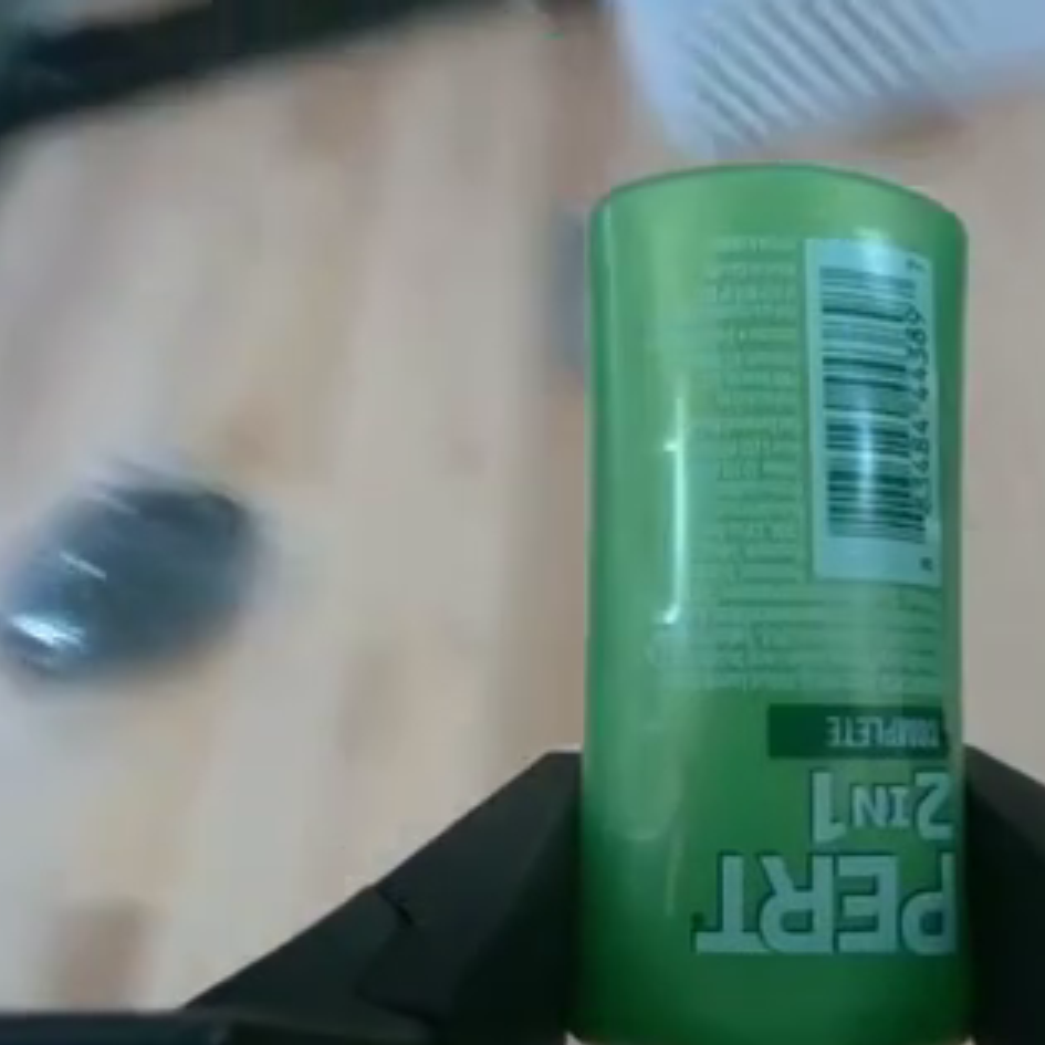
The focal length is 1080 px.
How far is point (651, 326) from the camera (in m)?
0.096
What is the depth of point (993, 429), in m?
0.321
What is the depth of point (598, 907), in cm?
9.2
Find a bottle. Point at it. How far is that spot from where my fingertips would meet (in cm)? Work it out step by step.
Where the fingertips would meet: pixel (770, 796), depth ~ 11.0 cm
Bottle: pixel (777, 631), depth ~ 9.0 cm
Ahead = object depth - fingertip depth = 9.0 - 11.0 = -2.0 cm
Right of the fingertips ~ -0.1 cm
Down from the fingertips ~ -1.7 cm
Total distance = sqrt(ahead**2 + right**2 + down**2) = sqrt((-2.0)**2 + (-0.1)**2 + (-1.7)**2) = 2.6 cm
